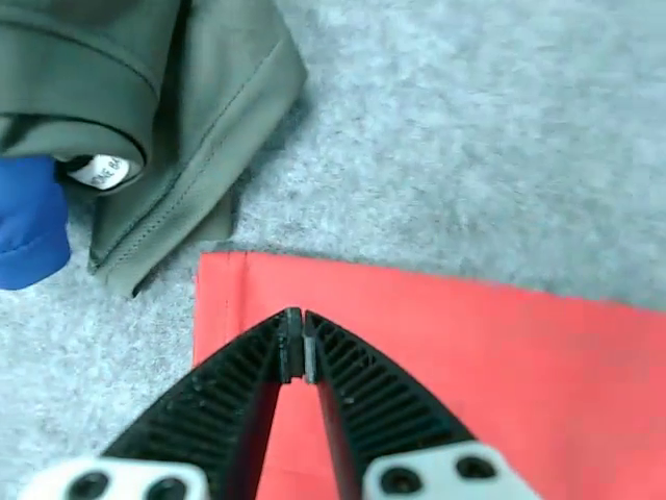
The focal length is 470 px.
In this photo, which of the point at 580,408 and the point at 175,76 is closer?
the point at 175,76

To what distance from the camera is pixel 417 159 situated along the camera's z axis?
0.605 ft

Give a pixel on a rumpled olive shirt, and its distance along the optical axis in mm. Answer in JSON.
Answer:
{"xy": [187, 94], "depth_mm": 157}

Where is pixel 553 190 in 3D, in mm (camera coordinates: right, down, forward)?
(93, -21, 190)

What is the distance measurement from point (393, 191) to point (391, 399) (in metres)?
0.109

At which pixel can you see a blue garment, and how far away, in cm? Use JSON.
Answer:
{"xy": [27, 224], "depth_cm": 13.5}

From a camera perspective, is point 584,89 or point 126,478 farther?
point 584,89

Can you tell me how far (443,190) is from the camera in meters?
0.188

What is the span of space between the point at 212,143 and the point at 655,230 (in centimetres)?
18.1

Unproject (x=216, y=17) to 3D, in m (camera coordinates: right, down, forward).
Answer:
(-0.033, -0.072, 0.151)

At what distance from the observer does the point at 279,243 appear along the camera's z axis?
7.48 inches

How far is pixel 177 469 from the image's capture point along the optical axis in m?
0.073

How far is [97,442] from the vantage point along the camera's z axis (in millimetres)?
207

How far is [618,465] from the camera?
198 millimetres

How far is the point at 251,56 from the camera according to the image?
0.494ft

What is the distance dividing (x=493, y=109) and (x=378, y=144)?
46mm

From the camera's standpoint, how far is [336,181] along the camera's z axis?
0.185 m

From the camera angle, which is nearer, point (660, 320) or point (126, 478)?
point (126, 478)

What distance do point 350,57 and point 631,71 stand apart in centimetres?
10.8
